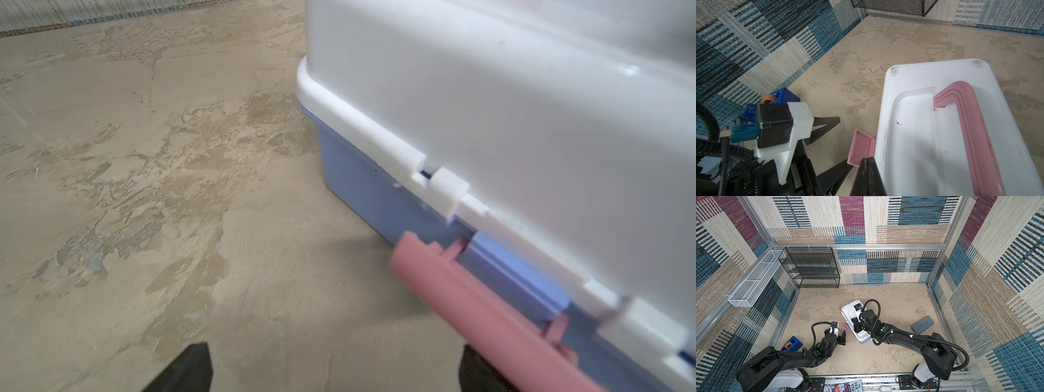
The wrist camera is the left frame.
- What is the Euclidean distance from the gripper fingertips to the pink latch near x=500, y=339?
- I estimate 5 centimeters.
